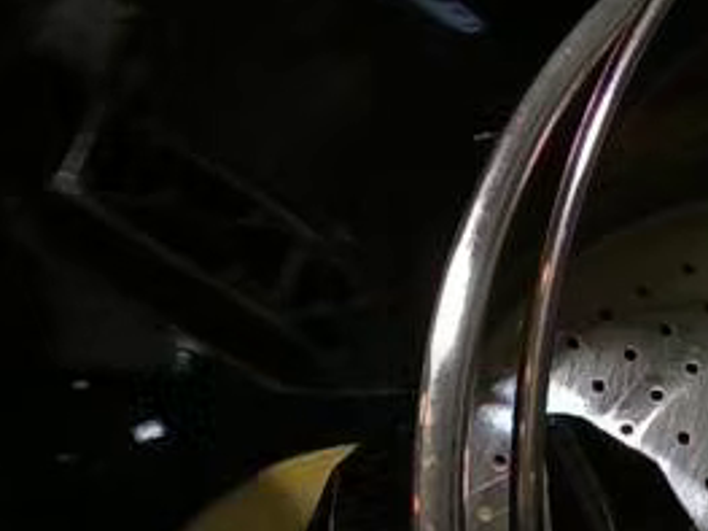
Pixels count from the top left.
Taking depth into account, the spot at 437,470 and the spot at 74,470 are 161 millimetres apart.
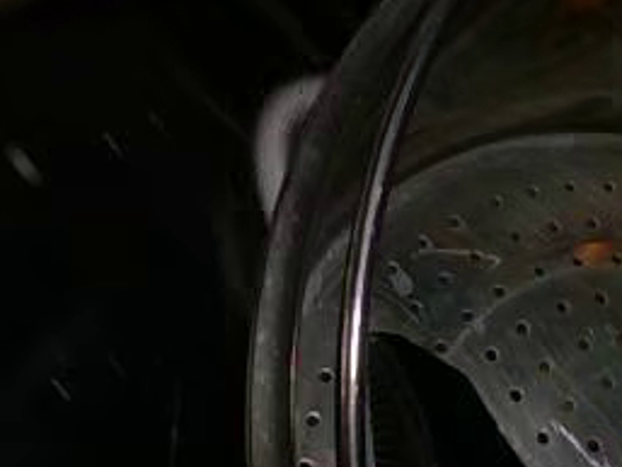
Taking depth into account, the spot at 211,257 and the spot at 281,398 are 320 millimetres apart.
